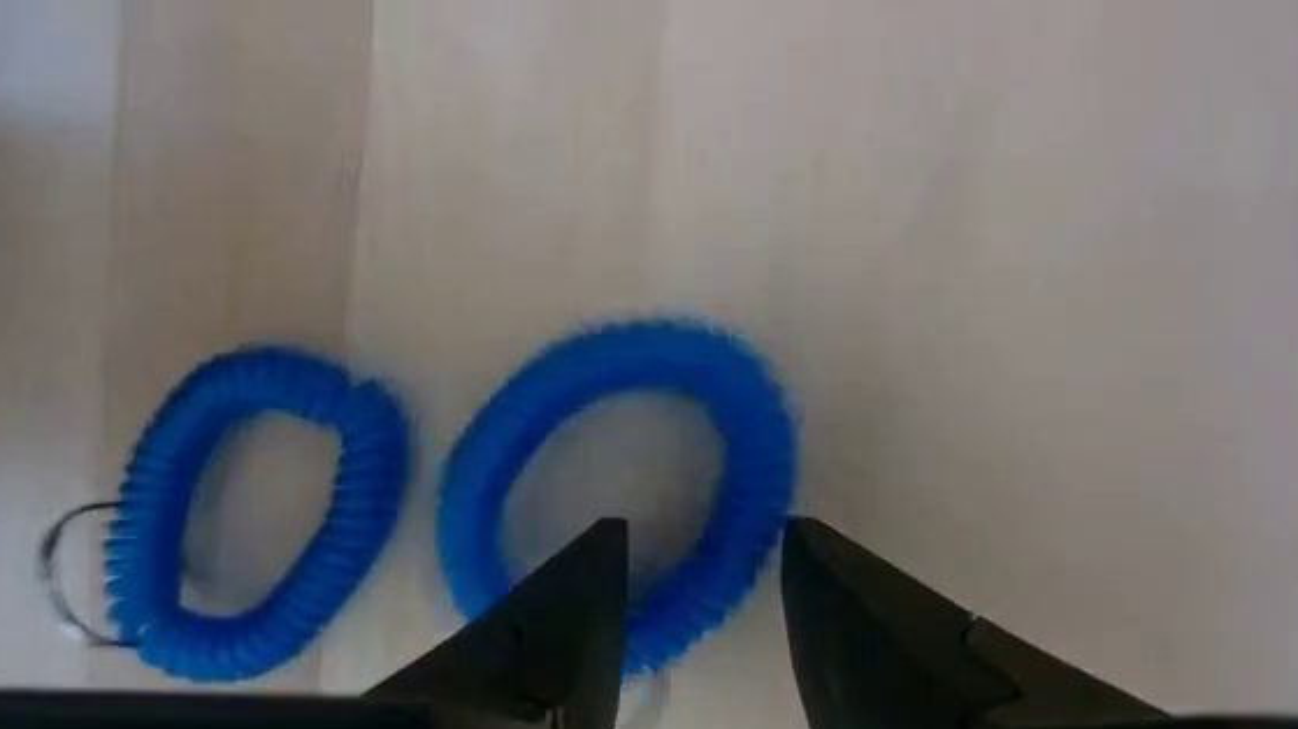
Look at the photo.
<question>How wide should I open the fingers to get around the blue coil near (210,648) in cm?</question>
<answer>4.2</answer>
<question>Guess how far the blue coil near (210,648) is from the lens. (Unit: cm)</question>
<answer>12.0</answer>
